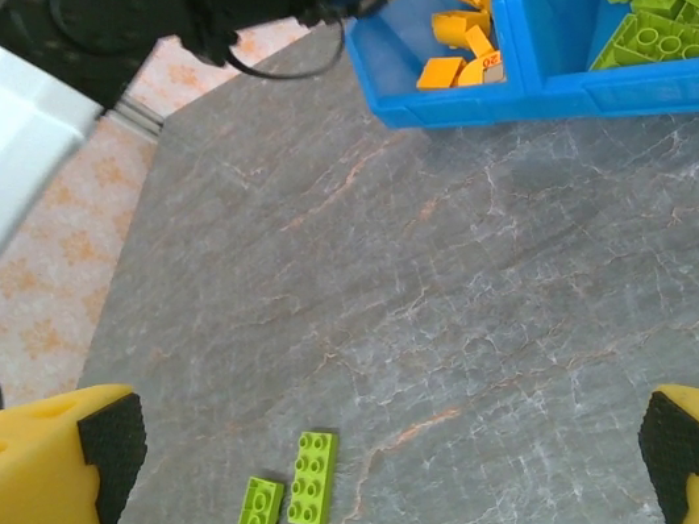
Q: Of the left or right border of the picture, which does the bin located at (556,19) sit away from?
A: left
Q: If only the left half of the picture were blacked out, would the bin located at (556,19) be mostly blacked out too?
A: no
